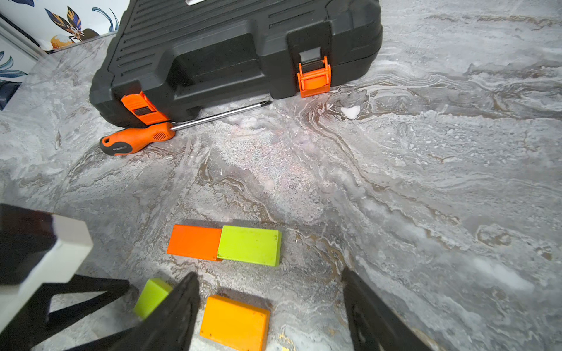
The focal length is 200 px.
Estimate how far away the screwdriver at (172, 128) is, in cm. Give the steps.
Real size ~ 25.2 cm
Edge pixels: (101, 149), (270, 100)
Size in pixels = sqrt((270 - 101)**2 + (149 - 100)**2) = 176 px
Depth = focal length * real size / size in pixels = 200 * 25.2 / 176 = 28.6 cm
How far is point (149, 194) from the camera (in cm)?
26.4
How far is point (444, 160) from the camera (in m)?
0.188
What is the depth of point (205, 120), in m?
0.280
